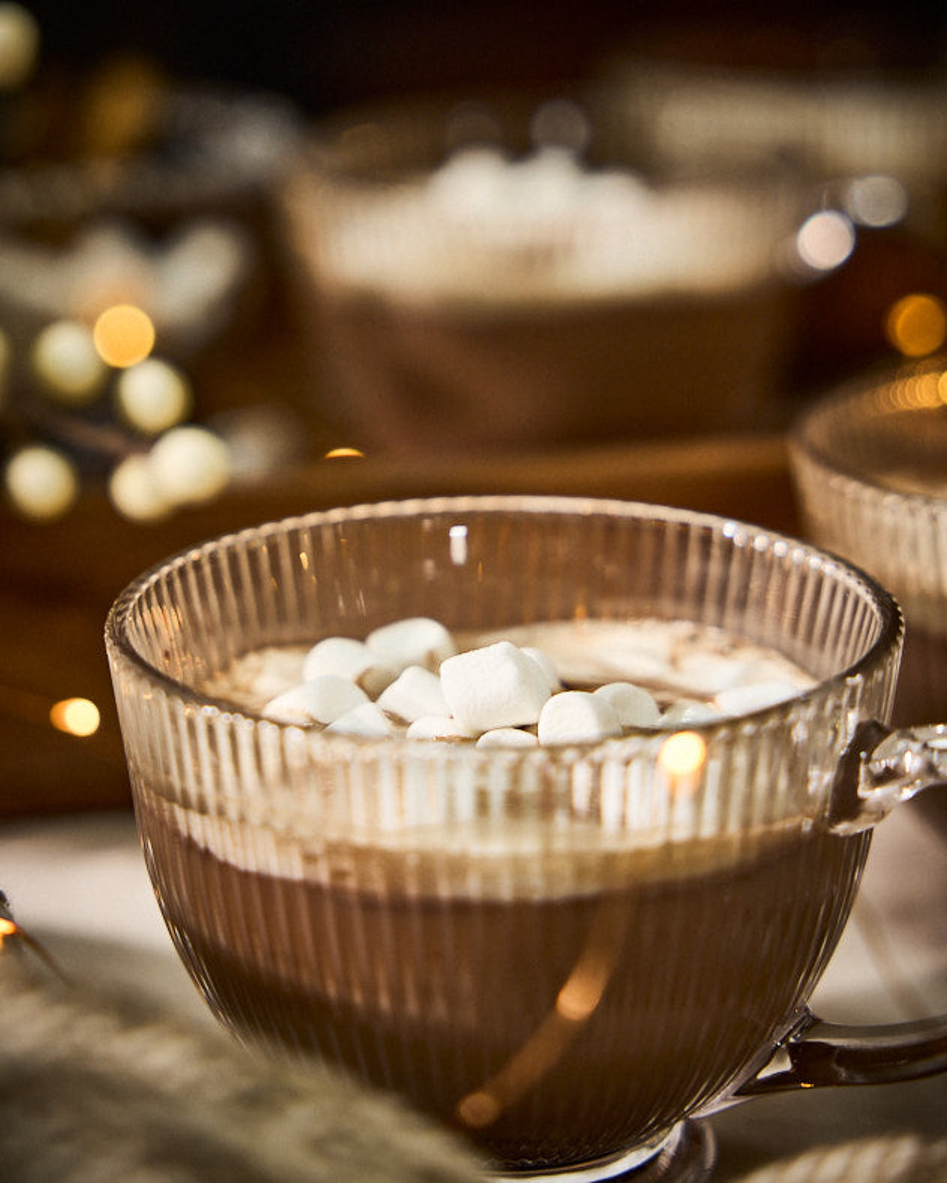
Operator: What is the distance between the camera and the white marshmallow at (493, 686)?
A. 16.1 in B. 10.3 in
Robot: B
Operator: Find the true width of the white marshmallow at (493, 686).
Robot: 0.5 in
